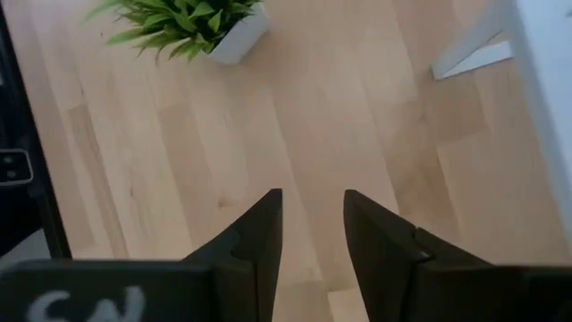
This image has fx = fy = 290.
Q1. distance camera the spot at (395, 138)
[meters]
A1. about 0.30 meters

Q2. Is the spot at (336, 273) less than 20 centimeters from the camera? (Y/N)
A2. N

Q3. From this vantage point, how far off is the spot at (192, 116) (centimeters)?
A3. about 34 centimeters

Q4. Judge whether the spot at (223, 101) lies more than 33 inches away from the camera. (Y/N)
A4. N

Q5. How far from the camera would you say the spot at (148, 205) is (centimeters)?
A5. about 37 centimeters

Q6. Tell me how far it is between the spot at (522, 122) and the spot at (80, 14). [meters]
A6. about 0.52 meters

